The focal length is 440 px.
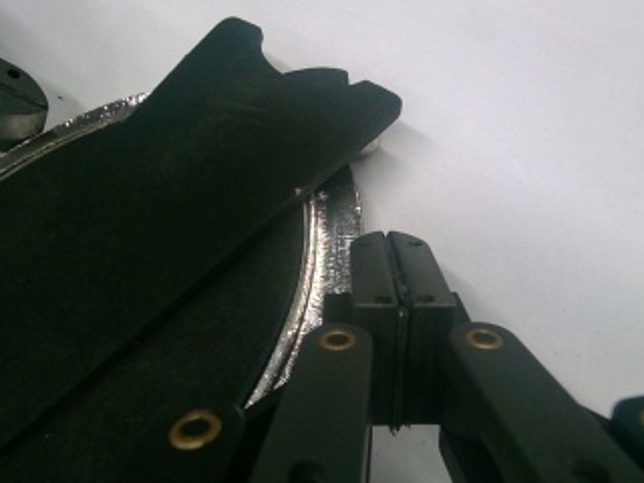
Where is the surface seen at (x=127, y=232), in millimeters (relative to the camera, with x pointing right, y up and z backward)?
(-47, 2, -110)

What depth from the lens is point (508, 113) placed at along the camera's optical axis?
0.461ft

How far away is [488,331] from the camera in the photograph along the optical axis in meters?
0.070

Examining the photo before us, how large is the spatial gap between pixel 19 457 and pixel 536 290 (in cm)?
12.1

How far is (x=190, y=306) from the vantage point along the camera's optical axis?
9.8 cm

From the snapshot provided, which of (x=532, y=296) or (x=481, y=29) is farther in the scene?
(x=481, y=29)

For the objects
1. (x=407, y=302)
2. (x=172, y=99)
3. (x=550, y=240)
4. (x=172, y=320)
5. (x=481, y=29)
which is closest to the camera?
(x=407, y=302)

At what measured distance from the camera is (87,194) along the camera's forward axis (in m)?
0.120

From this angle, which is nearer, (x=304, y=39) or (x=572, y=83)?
(x=572, y=83)

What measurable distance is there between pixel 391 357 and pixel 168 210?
68mm

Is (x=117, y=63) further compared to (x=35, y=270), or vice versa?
(x=117, y=63)

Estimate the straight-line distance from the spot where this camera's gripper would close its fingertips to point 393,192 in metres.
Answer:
0.029

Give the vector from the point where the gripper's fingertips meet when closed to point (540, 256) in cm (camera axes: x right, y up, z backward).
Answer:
(4.4, 0.2, -0.4)

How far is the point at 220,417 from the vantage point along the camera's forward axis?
0.057 meters

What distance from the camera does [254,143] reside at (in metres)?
0.122

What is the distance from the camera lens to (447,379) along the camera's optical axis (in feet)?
0.226

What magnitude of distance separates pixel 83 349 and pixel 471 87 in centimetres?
13.7

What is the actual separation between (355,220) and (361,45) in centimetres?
8.8

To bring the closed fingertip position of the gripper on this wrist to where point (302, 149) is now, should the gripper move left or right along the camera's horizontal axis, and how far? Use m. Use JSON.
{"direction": "left", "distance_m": 0.020}

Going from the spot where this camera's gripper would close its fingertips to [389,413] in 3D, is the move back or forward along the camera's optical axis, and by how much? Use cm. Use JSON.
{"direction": "back", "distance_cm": 3.5}

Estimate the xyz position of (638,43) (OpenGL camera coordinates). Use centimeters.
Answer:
(11.5, 7.2, -15.1)

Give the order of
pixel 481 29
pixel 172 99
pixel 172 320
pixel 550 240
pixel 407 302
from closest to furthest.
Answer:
pixel 407 302, pixel 172 320, pixel 550 240, pixel 172 99, pixel 481 29

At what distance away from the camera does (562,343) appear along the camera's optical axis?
0.105 meters

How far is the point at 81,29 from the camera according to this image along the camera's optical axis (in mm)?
178

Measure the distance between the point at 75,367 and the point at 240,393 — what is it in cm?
3.6

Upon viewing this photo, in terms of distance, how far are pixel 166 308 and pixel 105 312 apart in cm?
1.4

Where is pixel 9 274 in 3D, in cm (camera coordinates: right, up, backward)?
(-7.4, -0.8, -10.7)
